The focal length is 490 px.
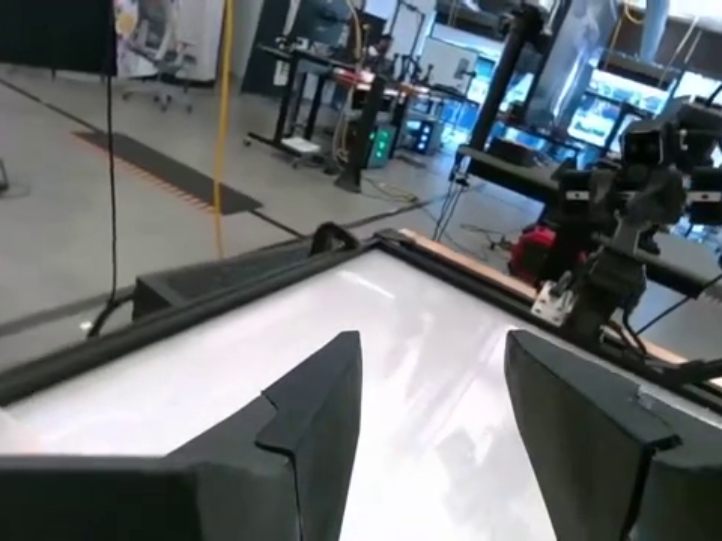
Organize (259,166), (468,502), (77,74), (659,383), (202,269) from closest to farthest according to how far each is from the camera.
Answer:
(468,502), (659,383), (202,269), (259,166), (77,74)

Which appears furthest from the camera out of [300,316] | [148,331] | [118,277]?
[118,277]

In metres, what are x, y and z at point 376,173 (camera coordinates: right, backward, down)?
(0.164, -4.879, -0.967)

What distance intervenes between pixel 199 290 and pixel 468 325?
0.64m

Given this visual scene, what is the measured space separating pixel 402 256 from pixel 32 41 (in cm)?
447.1

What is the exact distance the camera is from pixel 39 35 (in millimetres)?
3984

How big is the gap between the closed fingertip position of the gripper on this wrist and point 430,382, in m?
0.44

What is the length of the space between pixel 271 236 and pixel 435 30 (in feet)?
8.41

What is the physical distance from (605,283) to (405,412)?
39.0 centimetres

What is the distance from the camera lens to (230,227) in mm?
2838

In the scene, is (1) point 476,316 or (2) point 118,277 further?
(2) point 118,277

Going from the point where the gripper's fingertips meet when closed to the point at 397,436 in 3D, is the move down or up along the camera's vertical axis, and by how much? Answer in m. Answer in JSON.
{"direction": "down", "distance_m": 0.131}

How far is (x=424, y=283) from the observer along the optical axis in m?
0.78

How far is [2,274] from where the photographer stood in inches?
72.81

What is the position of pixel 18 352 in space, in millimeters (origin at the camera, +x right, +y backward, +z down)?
(-1046, -1531, 252)

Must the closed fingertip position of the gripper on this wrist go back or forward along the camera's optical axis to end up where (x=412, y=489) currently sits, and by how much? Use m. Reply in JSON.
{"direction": "forward", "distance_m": 0.283}

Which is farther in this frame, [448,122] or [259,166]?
[448,122]

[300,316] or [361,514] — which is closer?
[361,514]

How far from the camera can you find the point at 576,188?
604 millimetres

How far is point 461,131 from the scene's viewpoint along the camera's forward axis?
4.89 metres

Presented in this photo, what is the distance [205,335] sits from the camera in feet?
1.64

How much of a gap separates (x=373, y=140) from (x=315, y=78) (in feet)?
2.62

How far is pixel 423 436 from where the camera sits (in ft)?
1.48

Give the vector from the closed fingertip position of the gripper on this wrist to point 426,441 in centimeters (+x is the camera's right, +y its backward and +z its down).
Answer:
(4.5, -33.9, 13.8)

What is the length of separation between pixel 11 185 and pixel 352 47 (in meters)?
2.82

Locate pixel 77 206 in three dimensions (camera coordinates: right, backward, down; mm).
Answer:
(-1415, -2499, -319)

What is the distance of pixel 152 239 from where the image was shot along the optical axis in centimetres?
244.2
